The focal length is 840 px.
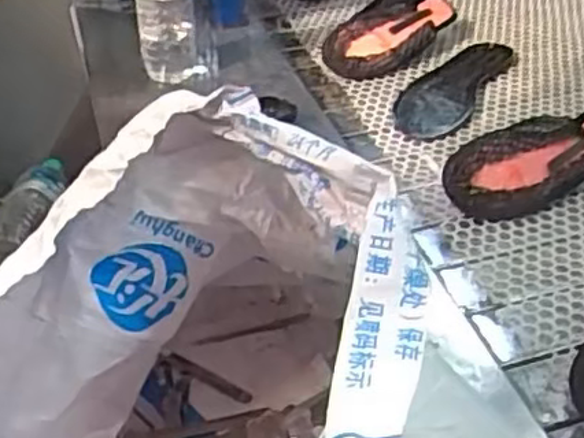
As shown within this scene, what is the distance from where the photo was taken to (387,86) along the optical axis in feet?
3.353

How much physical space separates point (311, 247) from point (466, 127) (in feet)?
1.508

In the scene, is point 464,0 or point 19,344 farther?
point 464,0

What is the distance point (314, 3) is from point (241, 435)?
828 millimetres

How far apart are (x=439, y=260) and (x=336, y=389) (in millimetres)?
457

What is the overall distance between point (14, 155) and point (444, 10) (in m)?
0.612

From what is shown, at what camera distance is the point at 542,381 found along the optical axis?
62.1 cm

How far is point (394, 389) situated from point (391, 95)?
2.419ft

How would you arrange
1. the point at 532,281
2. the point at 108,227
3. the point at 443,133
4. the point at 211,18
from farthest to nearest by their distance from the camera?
the point at 211,18 > the point at 443,133 > the point at 532,281 > the point at 108,227

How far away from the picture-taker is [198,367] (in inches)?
24.54

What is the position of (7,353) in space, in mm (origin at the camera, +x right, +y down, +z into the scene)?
(-159, 76, 468)

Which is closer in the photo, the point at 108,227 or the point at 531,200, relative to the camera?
the point at 108,227

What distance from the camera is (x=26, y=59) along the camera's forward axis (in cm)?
101.3

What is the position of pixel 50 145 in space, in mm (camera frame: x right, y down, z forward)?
(-325, -98, 1136)

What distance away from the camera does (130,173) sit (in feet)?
1.532

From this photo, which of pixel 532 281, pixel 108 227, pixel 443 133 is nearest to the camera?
pixel 108 227

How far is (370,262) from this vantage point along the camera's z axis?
14.13 inches

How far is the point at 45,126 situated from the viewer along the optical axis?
111.1cm

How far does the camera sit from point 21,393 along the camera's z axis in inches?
18.73

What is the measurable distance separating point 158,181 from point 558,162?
45.5cm

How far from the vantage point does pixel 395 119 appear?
3.123 ft

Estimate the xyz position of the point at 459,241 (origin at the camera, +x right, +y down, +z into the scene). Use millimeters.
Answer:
(156, 21, 770)

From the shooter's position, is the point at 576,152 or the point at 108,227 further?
the point at 576,152
